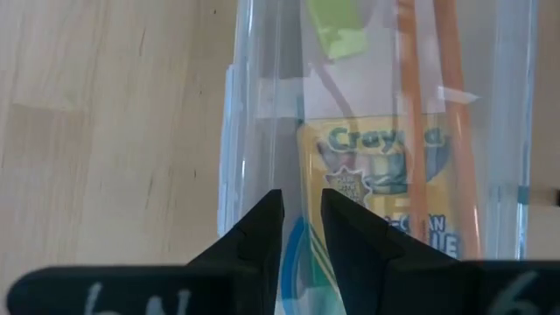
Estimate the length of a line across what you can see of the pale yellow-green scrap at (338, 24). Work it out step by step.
Real span: about 2.6 cm
Edges: (317, 31), (362, 18)
Apparent span = sqrt((362 - 317)^2 + (31 - 18)^2) = 47 px
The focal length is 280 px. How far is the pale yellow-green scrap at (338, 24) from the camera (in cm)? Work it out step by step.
Distance from the camera = focal length * real span / apparent span = 280 * 2.6 / 47 = 15.5 cm
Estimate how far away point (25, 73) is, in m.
0.147
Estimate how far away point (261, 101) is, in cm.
15.4
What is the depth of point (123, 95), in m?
0.149
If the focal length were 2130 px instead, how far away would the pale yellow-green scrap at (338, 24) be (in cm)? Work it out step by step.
Distance from the camera = focal length * real span / apparent span = 2130 * 2.6 / 47 = 117.8 cm
